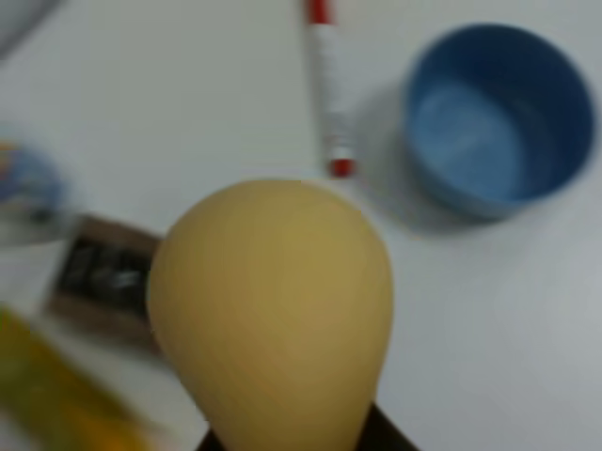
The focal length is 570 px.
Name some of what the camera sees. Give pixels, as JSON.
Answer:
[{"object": "ball", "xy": [274, 311]}]

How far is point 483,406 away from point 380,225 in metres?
0.13

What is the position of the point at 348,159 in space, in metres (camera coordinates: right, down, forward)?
(0.029, -0.049, 0.396)

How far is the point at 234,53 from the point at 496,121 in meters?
0.19

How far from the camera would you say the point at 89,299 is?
31.4 centimetres

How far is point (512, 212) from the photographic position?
1.187 feet

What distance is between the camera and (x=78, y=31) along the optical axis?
0.41 meters

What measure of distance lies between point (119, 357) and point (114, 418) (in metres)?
0.04

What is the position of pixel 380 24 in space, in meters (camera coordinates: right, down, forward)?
(0.056, -0.155, 0.435)

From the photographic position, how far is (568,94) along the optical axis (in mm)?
370

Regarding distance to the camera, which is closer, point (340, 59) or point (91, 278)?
point (91, 278)

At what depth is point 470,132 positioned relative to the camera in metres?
0.41

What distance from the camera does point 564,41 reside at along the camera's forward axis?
1.411ft

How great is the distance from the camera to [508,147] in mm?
404

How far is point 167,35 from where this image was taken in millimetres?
413

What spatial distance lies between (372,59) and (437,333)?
0.20 m

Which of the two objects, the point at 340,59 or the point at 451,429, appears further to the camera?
the point at 340,59
